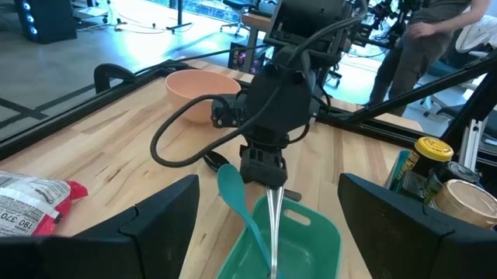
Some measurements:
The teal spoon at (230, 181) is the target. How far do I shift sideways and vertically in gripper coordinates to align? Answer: 3.5 cm left, then 9.6 cm down
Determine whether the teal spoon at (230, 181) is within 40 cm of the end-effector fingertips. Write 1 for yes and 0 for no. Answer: 1
